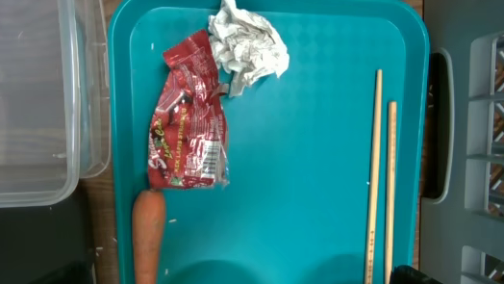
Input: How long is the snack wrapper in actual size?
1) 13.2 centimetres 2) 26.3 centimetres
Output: 1)
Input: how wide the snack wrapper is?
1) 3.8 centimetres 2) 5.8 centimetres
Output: 2)
